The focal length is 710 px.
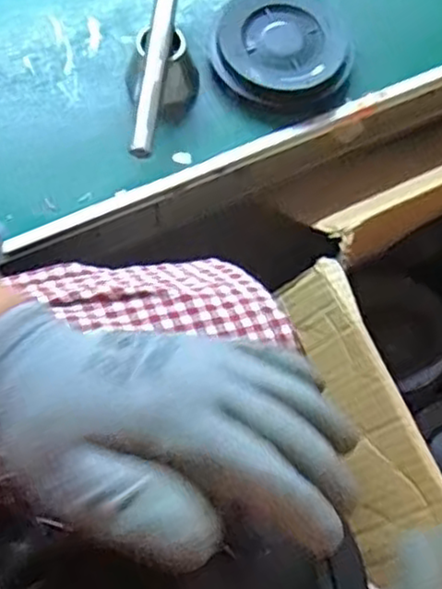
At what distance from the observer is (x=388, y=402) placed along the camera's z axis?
1.823ft

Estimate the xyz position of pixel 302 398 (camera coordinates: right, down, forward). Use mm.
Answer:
(35, 44, 315)

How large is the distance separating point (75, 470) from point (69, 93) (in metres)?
0.409

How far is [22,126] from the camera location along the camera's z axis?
0.576m

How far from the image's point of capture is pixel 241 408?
0.937ft

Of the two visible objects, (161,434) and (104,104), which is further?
(104,104)

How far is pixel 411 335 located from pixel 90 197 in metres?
0.328

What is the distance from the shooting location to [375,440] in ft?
1.836

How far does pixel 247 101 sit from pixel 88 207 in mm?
164

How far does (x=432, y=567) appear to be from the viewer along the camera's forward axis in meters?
0.315

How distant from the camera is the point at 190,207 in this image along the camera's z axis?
2.323 ft

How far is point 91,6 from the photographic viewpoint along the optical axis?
614 mm

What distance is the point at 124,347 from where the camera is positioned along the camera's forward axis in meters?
0.297

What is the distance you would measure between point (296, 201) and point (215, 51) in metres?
0.227

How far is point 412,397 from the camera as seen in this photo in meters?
0.693

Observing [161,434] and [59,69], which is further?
[59,69]

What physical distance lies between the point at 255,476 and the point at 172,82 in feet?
1.305

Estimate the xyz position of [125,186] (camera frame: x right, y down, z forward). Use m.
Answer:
(-0.077, -0.087, 0.559)

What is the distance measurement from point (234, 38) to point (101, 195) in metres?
0.182

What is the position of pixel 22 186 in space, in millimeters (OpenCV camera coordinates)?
(-159, -87, 560)
